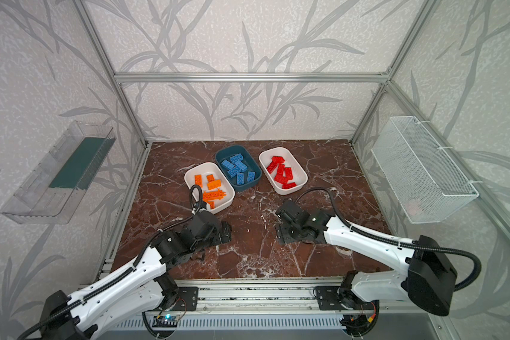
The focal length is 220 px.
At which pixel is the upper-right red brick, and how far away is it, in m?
(288, 174), 1.075 m
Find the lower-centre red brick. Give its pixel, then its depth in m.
(279, 177), 1.058 m
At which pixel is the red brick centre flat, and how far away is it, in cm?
(285, 184), 103.7 cm
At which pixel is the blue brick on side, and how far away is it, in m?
(236, 158), 1.125 m
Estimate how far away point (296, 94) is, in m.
1.059
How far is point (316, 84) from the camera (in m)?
1.018
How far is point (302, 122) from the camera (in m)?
1.192
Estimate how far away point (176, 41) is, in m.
0.865
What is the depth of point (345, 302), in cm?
66.9
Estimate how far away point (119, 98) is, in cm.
101.1
